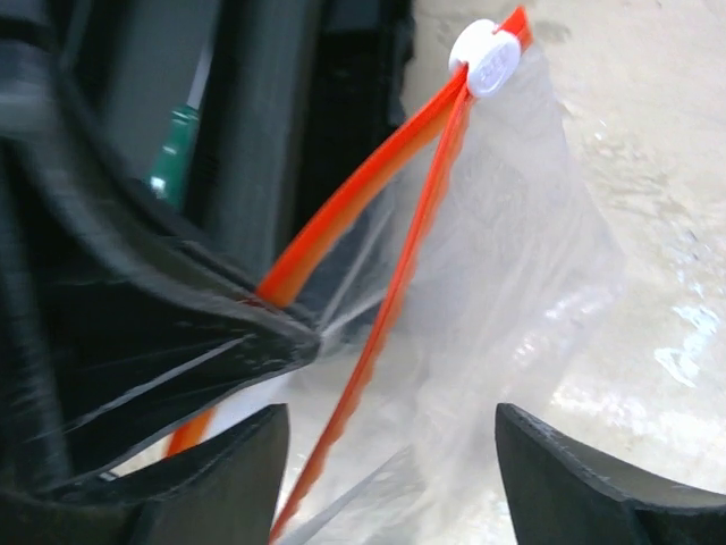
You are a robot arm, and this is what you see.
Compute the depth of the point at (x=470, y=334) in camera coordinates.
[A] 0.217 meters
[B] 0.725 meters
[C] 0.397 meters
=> [C]
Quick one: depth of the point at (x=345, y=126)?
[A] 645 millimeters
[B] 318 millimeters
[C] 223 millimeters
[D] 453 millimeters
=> [D]
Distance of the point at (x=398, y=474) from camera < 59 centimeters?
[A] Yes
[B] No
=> [A]
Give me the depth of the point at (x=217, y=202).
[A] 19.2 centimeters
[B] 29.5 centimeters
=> [B]
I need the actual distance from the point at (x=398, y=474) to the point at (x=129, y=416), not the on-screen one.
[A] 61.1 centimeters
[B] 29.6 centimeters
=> [B]
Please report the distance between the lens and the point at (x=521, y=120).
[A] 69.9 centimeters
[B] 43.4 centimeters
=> [B]
